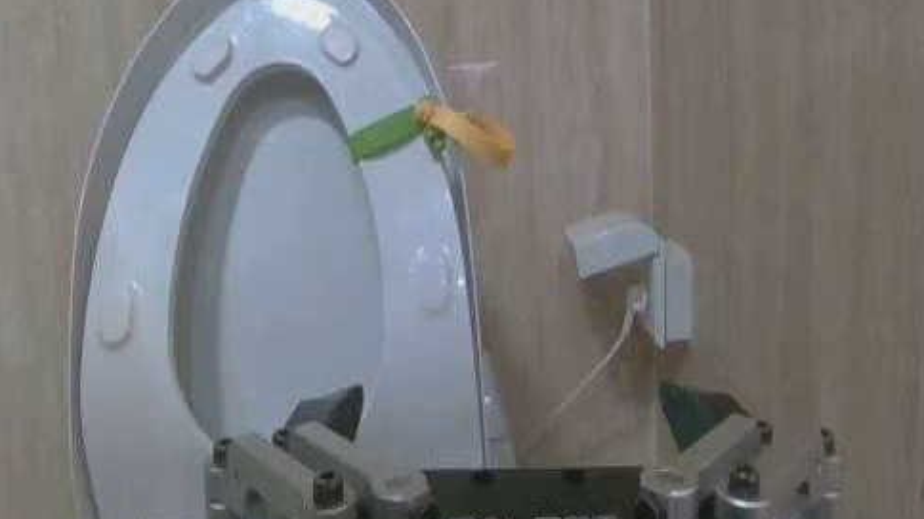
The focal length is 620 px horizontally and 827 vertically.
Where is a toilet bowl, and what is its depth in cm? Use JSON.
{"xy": [262, 271], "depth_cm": 64.4}
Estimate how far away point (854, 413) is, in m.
0.500
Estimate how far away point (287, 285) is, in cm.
64.5
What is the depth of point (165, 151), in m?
0.605
